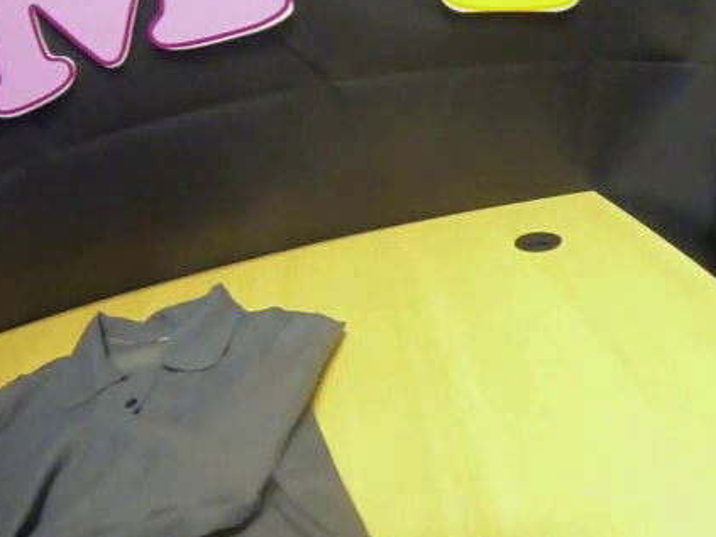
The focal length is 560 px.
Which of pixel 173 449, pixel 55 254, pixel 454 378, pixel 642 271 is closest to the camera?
pixel 173 449

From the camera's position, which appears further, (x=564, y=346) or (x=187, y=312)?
(x=187, y=312)

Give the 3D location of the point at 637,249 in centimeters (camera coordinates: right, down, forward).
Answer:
(30.0, -3.3, 53.8)

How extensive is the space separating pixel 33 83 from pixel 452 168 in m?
0.519

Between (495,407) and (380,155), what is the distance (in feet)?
1.304

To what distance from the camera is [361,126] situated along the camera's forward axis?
2.036 ft

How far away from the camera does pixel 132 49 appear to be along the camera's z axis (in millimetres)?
510

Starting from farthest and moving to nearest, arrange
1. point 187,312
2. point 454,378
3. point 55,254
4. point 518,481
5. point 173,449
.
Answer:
point 55,254, point 187,312, point 454,378, point 173,449, point 518,481

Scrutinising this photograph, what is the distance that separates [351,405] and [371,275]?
0.769 ft

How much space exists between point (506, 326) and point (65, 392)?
18.23 inches

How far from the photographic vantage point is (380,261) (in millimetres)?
640

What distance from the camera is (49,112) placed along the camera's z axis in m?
0.532

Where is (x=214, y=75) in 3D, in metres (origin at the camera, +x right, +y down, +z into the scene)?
(-0.156, -0.243, 0.550)

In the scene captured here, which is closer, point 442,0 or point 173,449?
point 173,449

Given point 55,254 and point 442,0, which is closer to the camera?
point 442,0

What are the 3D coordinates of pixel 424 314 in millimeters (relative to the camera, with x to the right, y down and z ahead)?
(62, 48, 510)

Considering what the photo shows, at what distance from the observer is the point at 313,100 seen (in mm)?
591

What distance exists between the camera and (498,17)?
0.540 meters

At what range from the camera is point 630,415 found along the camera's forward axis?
1.050ft

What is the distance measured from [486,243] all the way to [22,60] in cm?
59.0

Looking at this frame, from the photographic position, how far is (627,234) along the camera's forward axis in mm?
576

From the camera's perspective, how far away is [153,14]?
19.22 inches

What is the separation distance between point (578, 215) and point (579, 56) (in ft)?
0.758
